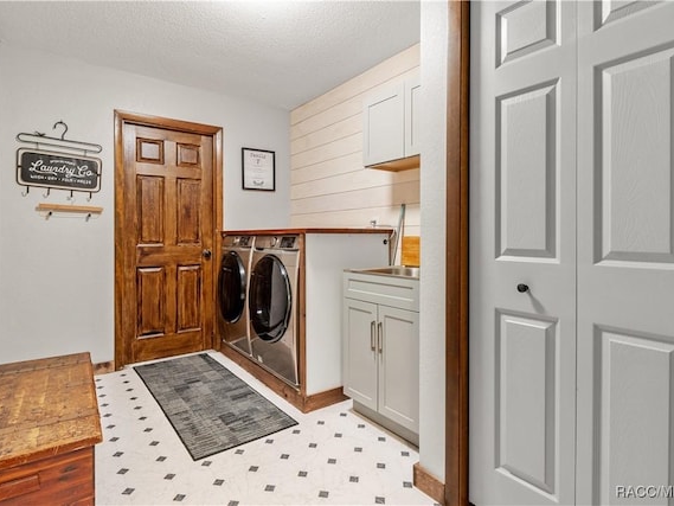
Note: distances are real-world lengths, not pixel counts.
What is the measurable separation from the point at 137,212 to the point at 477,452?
3.15m

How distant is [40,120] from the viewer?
288cm

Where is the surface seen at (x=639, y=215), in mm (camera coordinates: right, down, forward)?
(875, -110, 1146)

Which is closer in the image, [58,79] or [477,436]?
[477,436]

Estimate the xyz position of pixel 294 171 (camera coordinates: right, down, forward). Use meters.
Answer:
(-0.47, -0.89, 4.19)

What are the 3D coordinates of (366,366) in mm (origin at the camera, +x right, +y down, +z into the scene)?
(176, 685, 2324)

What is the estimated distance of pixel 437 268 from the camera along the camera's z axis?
1.65m

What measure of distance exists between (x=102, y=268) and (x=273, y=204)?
1.74 m

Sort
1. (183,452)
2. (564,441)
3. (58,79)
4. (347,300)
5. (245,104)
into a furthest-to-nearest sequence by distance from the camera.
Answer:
(245,104) > (58,79) > (347,300) > (183,452) > (564,441)

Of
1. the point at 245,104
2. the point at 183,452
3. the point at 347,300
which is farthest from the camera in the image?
the point at 245,104

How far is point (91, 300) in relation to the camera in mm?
3116

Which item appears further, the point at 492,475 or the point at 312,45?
the point at 312,45

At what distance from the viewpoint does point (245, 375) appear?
3104mm

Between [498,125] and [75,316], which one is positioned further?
[75,316]

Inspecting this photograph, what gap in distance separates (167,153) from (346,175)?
1.67 m

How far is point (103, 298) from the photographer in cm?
317

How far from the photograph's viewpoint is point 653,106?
1114 mm

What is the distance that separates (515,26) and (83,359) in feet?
9.02

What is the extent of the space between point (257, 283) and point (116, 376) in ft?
4.69

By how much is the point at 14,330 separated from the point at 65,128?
5.23ft

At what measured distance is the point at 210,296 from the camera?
3738 mm

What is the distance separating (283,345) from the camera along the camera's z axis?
262 cm

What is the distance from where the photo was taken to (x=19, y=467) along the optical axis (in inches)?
48.5
